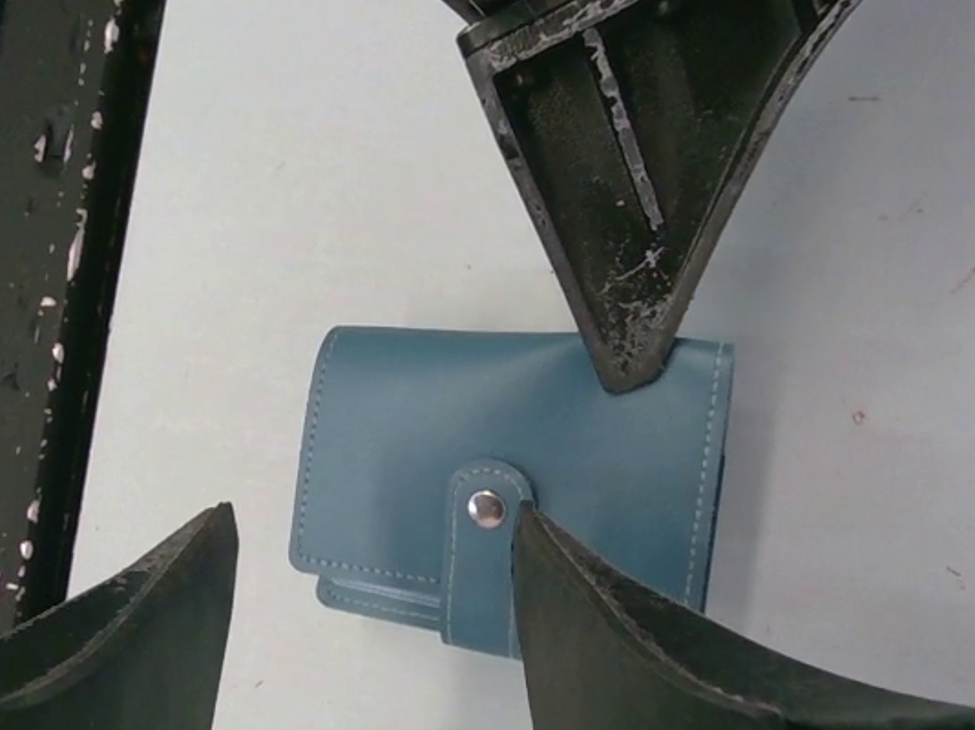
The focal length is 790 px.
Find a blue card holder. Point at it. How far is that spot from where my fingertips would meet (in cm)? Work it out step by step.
Where the fingertips would meet: pixel (370, 525), depth ≈ 14.9 cm
Blue card holder: pixel (466, 422), depth ≈ 20.0 cm
Forward = object depth − fingertip depth = 20.0 − 14.9 = 5.1 cm
Right of the fingertips ≈ 2.4 cm
Down from the fingertips ≈ -2.0 cm
Distance = √(forward² + right² + down²) = √(5.1² + 2.4² + (-2.0)²) = 6.0 cm
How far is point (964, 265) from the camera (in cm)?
25.3
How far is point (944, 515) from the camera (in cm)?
25.0
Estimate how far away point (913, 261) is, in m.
0.254
